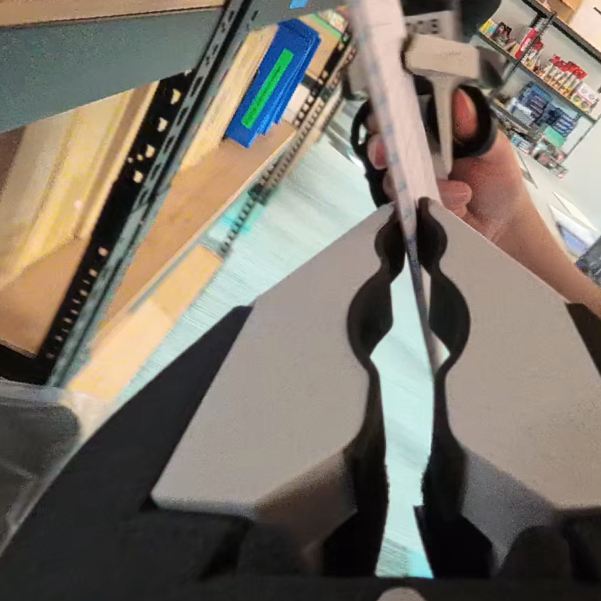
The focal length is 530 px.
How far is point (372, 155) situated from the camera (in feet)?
0.895

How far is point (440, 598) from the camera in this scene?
0.173ft

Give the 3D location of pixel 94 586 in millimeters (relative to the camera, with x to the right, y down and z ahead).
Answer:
(-20, 30, 66)

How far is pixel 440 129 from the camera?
23.6cm

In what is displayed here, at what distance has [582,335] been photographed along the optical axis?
81 mm

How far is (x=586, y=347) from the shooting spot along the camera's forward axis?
0.079 m

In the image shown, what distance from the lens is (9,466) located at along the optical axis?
59.5cm

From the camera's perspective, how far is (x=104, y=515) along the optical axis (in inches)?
2.86

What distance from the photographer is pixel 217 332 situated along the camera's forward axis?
0.096 m

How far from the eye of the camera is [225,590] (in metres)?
0.058
